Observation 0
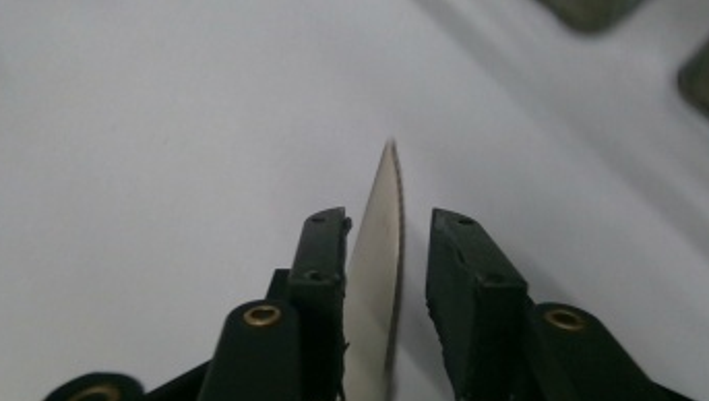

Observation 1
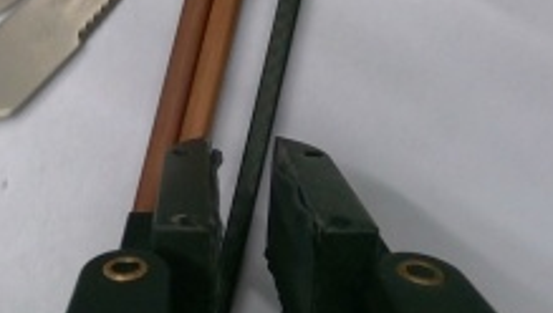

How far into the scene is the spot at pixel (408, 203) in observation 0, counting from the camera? 137 mm
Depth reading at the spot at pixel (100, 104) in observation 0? 166 mm
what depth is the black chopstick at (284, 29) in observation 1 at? 138 mm
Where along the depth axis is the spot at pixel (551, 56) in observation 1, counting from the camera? 144 mm
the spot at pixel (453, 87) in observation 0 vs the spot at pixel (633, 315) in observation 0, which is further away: The spot at pixel (453, 87) in observation 0
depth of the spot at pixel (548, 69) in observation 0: 146 mm
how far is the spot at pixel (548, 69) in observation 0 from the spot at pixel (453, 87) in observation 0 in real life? 30 mm
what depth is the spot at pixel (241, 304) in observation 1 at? 119 mm
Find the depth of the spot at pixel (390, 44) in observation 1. 140 mm
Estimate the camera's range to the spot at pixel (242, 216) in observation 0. 143 mm
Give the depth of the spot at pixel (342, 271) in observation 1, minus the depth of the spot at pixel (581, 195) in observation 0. -58 mm
